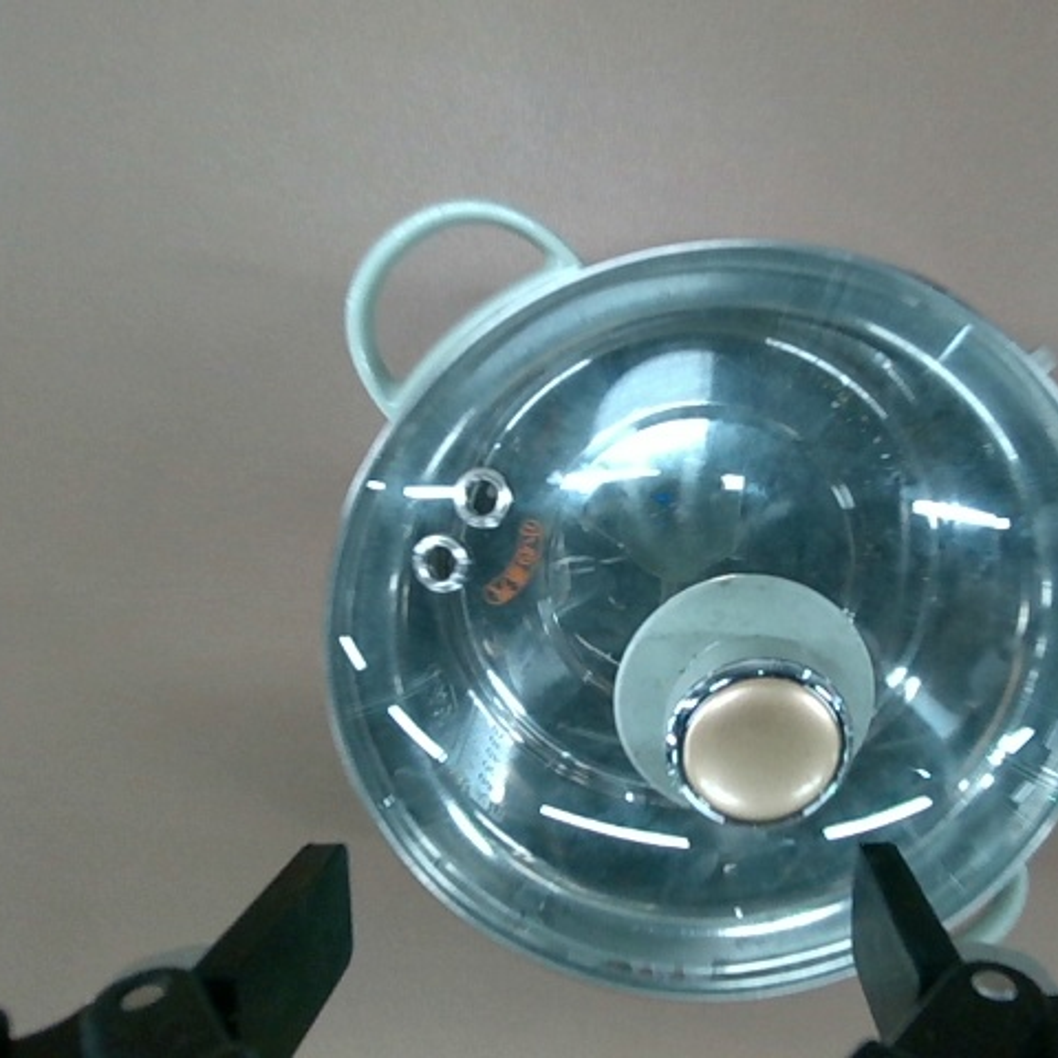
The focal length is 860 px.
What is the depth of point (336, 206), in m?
0.34
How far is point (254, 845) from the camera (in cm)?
40.8
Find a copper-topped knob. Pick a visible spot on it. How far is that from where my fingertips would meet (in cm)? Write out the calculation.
Where the fingertips would meet: at (603, 861), depth ~ 16.4 cm
Copper-topped knob: at (761, 748), depth ~ 20.2 cm
Forward = object depth - fingertip depth = 20.2 - 16.4 = 3.8 cm
Right of the fingertips ~ 3.5 cm
Down from the fingertips ~ -1.3 cm
Distance = sqrt(forward**2 + right**2 + down**2) = sqrt(3.8**2 + 3.5**2 + (-1.3)**2) = 5.3 cm
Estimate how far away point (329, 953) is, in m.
0.14
